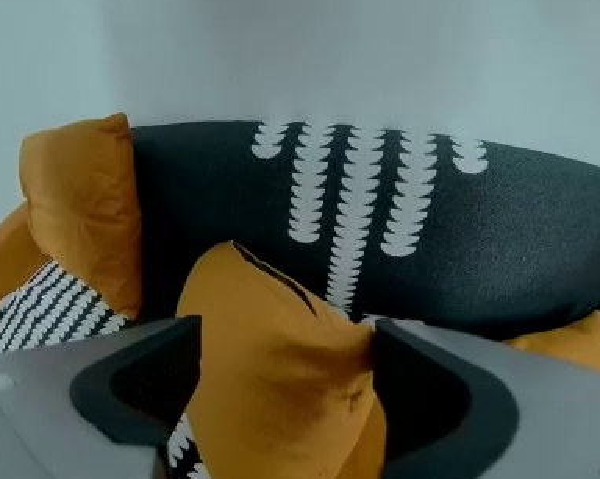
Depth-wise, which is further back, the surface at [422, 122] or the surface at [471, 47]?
the surface at [422, 122]
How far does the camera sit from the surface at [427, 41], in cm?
19.1 centimetres
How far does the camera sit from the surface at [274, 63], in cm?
25.6 centimetres
